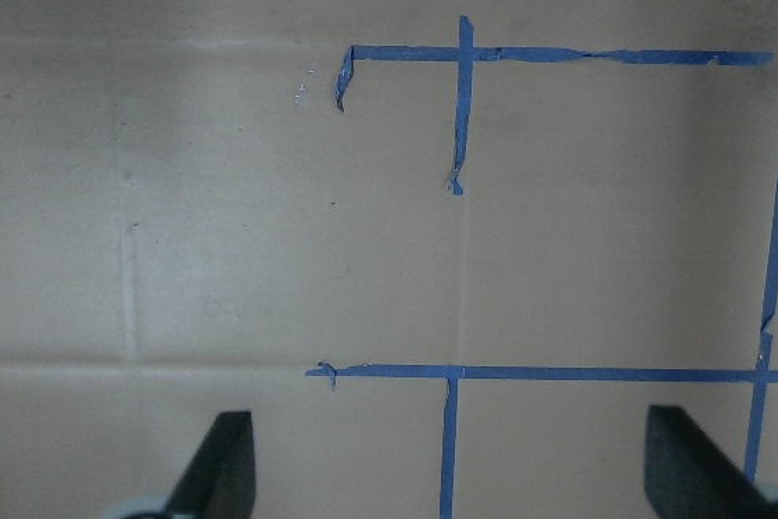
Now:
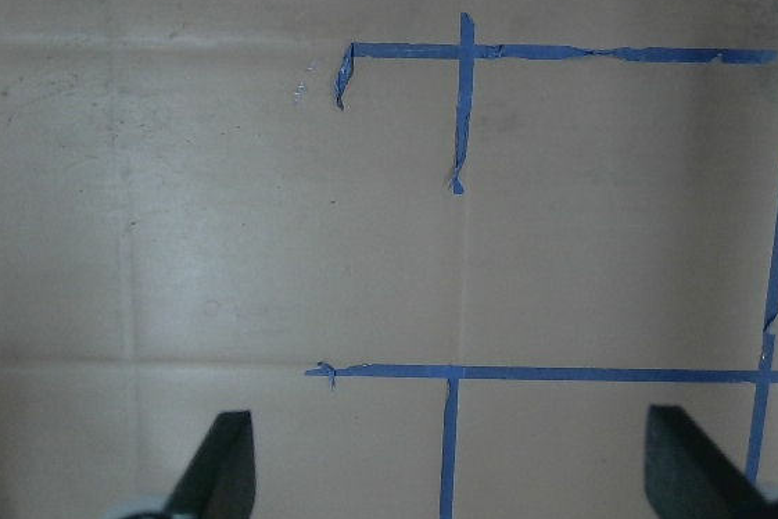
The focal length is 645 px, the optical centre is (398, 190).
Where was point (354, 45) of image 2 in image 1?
[354, 47]
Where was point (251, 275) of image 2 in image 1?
[252, 276]
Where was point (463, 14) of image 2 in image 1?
[462, 17]
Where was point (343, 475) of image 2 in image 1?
[343, 475]
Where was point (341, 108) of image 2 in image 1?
[342, 110]
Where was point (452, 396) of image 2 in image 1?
[452, 395]
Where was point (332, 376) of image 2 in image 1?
[332, 376]
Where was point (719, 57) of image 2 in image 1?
[715, 59]
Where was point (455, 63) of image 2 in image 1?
[454, 65]
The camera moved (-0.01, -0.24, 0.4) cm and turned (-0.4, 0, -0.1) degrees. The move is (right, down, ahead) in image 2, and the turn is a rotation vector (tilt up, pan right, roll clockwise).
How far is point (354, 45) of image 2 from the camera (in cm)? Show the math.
Match in image 1: (354, 47)
Lens distortion: small
Corrected for the turn = (354, 47) rotated by (0.4, 0, 0.1) degrees = (354, 42)
Shift in y = 42 - 45 = -3 px, too small to triangulate
Estimated depth: about 45.7 cm
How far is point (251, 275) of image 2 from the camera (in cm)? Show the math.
Match in image 1: (252, 276)
Lens distortion: small
Corrected for the turn = (252, 276) rotated by (0.4, 0, 0.1) degrees = (252, 271)
Shift in y = 271 - 275 = -4 px, too small to triangulate
Estimated depth: about 48.4 cm
